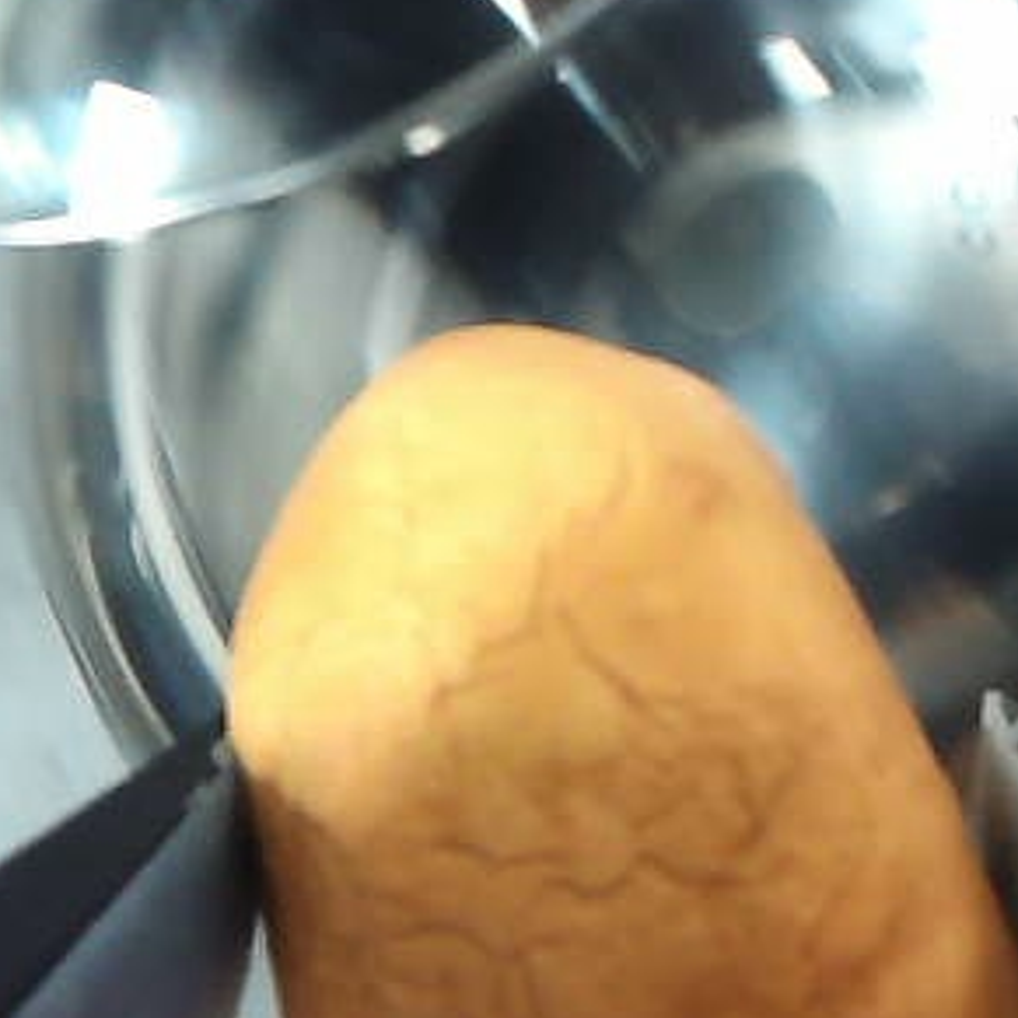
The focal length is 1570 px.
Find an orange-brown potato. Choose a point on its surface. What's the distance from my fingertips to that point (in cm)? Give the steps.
Where the fingertips would meet: pixel (652, 750), depth ≈ 13.4 cm
Orange-brown potato: pixel (620, 869), depth ≈ 9.8 cm
Forward = object depth - fingertip depth = 9.8 - 13.4 = -3.6 cm
Right of the fingertips ≈ -0.2 cm
Down from the fingertips ≈ 0.0 cm
Straight-line distance = sqrt(forward^2 + right^2 + down^2) = sqrt((-3.6)^2 + (-0.2)^2 + 0.0^2) = 3.6 cm
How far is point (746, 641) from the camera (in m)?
0.10
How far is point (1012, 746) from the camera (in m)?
0.13
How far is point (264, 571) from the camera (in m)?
0.12
